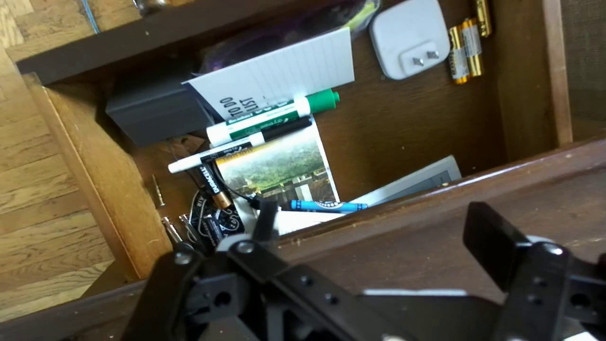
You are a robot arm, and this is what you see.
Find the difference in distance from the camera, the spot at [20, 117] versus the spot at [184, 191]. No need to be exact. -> 0.51 m more distance.
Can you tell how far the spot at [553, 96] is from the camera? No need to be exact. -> About 0.26 m.
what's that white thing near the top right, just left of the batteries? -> it's a white power adapter with plug prongs.
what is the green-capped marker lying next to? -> it's lying next to a white marker with a black cap.
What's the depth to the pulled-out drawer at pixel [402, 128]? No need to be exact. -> 0.33 m or so.
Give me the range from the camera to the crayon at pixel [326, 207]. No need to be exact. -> I'd say 0.34 m.
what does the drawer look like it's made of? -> it looks like it's made of wood.
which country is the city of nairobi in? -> nairobi is in kenya.
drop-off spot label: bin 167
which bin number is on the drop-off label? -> bin 167
